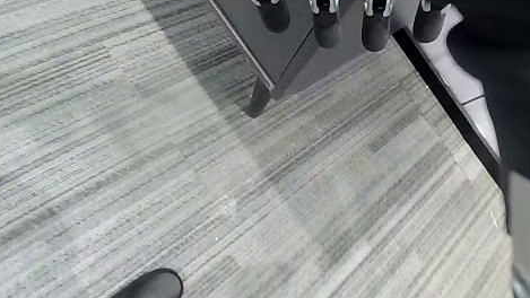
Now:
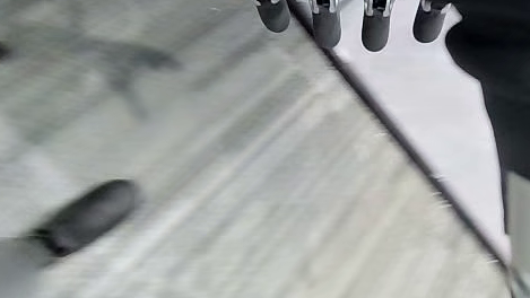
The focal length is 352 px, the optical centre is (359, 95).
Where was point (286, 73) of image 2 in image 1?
[435, 148]
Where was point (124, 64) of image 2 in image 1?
[330, 127]
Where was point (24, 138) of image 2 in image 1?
[265, 176]
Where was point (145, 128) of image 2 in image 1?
[339, 180]
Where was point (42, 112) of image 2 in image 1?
[278, 157]
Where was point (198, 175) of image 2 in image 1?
[371, 227]
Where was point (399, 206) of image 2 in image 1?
hidden
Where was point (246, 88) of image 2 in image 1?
[407, 156]
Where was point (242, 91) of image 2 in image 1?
[404, 159]
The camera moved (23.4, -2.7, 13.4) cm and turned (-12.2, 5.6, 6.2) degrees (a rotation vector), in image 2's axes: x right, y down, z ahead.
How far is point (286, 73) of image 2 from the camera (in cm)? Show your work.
Same point in image 1: (435, 148)
Lens distortion: small
Without the rotation = (435, 148) rotated by (12.2, -5.6, -6.2) degrees = (400, 66)
Shift in x = 400 − 286 = 114 px
Pixels from centre = 400 − 359 = 41 px
Depth = (focal length × move right − pixels from centre × move ahead) / shift = (352 × 23.4 − 41 × 13.4) / 114 = (8236.8 − 549.4) / 114 = 7687.4 / 114 = 67.4 cm
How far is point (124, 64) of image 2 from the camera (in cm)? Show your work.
Same point in image 1: (330, 127)
Lens distortion: small
Without the rotation = (330, 127) rotated by (12.2, -5.6, -6.2) degrees = (294, 57)
Shift in x = 294 − 124 = 170 px
Pixels from centre = 294 − 359 = -65 px
Depth = (focal length × move right − pixels from centre × move ahead) / shift = (352 × 23.4 − (-65) × 13.4) / 170 = (8236.8 − (-871)) / 170 = 9107.8 / 170 = 53.6 cm
